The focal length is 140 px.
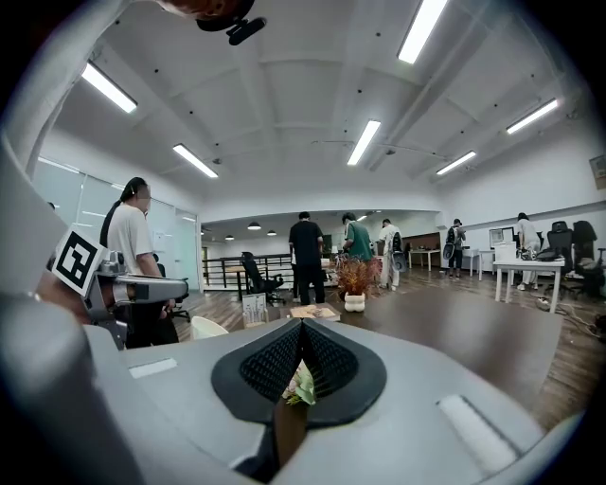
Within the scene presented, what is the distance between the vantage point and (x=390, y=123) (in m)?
2.136

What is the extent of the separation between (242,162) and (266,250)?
2.836 meters

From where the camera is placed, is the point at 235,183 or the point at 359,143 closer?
the point at 359,143

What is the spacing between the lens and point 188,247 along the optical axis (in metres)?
3.301

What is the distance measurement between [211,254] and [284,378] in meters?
5.735

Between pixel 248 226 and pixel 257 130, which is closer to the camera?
pixel 257 130

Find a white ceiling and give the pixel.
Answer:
(283, 84)

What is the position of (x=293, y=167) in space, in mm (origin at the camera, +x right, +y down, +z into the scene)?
(-275, -2216, 3713)

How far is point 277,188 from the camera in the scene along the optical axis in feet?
12.229

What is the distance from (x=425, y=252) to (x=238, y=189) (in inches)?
254.05

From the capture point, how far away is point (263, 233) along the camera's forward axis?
480.3cm

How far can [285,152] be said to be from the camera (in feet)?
10.695

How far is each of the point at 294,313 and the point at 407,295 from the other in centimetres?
67.9

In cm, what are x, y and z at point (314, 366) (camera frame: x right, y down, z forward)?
(0.8, 8.2, 8.1)

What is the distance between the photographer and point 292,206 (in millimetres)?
3747

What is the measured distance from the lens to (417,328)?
14.81 inches

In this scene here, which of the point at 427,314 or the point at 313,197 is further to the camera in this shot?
the point at 313,197

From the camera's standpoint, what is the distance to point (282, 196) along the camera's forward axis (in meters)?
3.736
